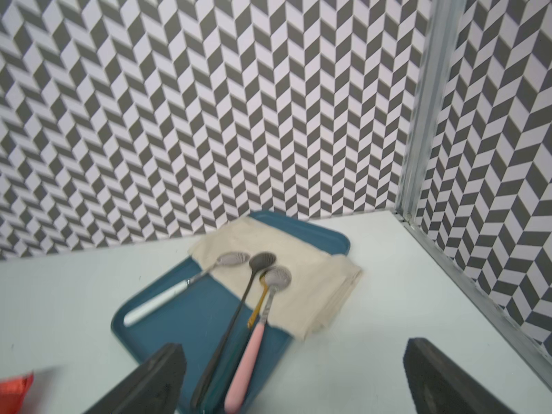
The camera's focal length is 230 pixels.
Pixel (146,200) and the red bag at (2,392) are 300 millimetres apart.
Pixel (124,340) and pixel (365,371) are 270 millimetres apart.
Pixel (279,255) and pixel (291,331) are 135 millimetres apart.
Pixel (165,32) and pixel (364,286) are 452 millimetres apart.
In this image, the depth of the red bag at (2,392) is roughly 220 millimetres.
